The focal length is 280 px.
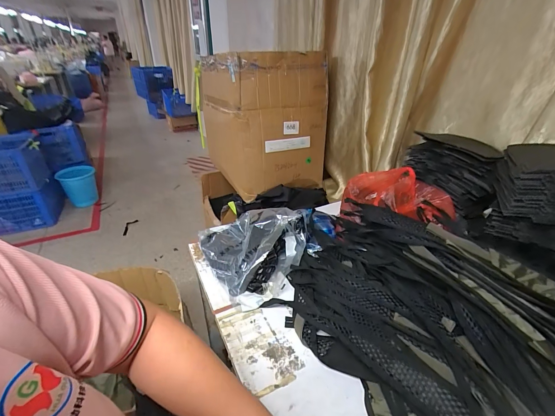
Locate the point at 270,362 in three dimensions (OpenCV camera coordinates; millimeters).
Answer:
(-12, 277, 496)

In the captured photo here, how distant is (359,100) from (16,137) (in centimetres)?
219.4

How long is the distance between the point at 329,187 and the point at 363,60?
569 mm

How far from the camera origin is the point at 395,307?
0.489 metres

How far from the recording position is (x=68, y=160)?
2.190 metres

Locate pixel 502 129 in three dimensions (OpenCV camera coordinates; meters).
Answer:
(0.650, -0.227, 0.799)

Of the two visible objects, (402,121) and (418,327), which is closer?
(418,327)

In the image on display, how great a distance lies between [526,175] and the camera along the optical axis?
59.2 cm

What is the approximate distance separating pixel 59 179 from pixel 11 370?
2429 millimetres

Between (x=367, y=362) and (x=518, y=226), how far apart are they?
491 mm

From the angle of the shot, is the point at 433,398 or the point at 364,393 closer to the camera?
the point at 433,398

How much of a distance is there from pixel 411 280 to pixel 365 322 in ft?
0.381

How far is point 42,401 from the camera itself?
199mm

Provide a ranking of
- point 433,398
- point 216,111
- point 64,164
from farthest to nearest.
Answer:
1. point 64,164
2. point 216,111
3. point 433,398

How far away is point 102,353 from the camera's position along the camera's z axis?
0.283 metres

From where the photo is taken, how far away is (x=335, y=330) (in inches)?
19.29

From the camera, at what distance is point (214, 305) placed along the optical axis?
600 millimetres

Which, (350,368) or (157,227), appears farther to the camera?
(157,227)

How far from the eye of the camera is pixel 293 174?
3.965 ft

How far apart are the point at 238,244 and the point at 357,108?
869 millimetres

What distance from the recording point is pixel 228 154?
127.0cm

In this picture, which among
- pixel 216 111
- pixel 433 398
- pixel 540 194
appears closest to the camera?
pixel 433 398

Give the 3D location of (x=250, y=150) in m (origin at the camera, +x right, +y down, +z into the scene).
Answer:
(-0.105, -0.226, 1.086)
